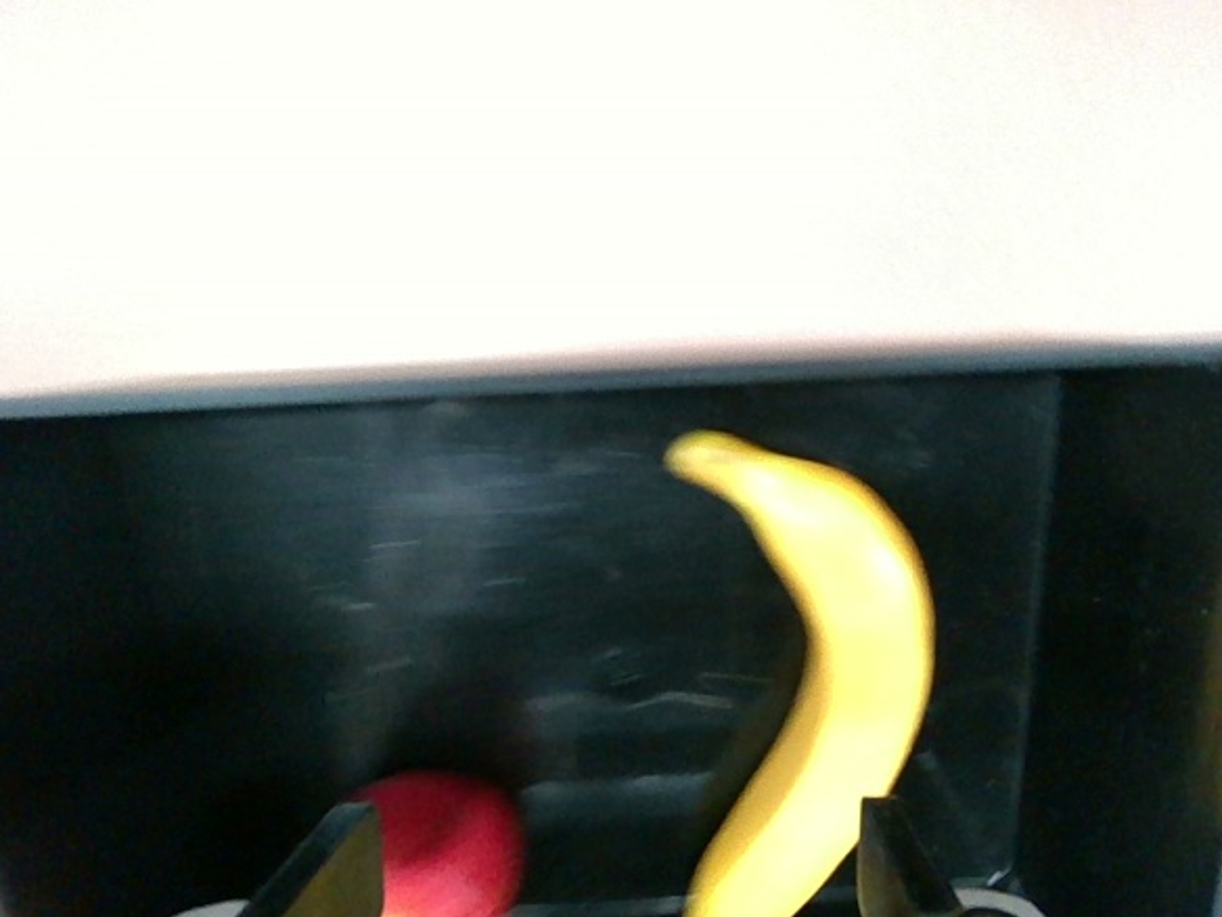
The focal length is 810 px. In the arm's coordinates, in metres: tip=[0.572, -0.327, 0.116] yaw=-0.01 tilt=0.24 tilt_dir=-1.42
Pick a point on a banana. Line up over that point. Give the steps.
Banana: pixel (844, 555)
Spot straight below the gripper: (630, 579)
Gap right in the image: about 0.066 m
Gap up in the image: about 0.019 m
Image right, in the arm's axes = (cos(yaw), sin(yaw)) = (cos(-0.01), sin(-0.01)) = (1.000, -0.010)
Image up, in the arm's axes = (-sin(yaw), cos(yaw)) = (0.010, 1.000)
Move = gap right * image right + gap up * image up = 0.066 * (1.000, -0.010) + 0.019 * (0.010, 1.000) = (0.066, 0.018) m
New position = tip + move = (0.572, -0.327) + (0.066, 0.018) = (0.638, -0.309) m
Distance to move = sqrt(0.066^2 + 0.018^2) = 0.068 m
Lined up to begin with (within 0.02 m)? 0.068 >= 0.02, so no
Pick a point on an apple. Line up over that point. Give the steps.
Apple: pixel (453, 846)
Spot straight below the gripper: (630, 579)
Gap right in the image: about -0.059 m
Gap up in the image: about -0.074 m
Image right, in the arm's axes = (cos(yaw), sin(yaw)) = (cos(-0.01), sin(-0.01)) = (1.000, -0.010)
Image up, in the arm's axes = (-sin(yaw), cos(yaw)) = (0.010, 1.000)
Move = gap right * image right + gap up * image up = -0.059 * (1.000, -0.010) + (-0.074) * (0.010, 1.000) = (-0.060, -0.073) m
New position = tip + move = (0.572, -0.327) + (-0.060, -0.073) = (0.512, -0.400) m
Distance to move = sqrt((-0.060)^2 + (-0.073)^2) = 0.094 m
Lined up to begin with (within 0.02 m)? 0.094 >= 0.02, so no
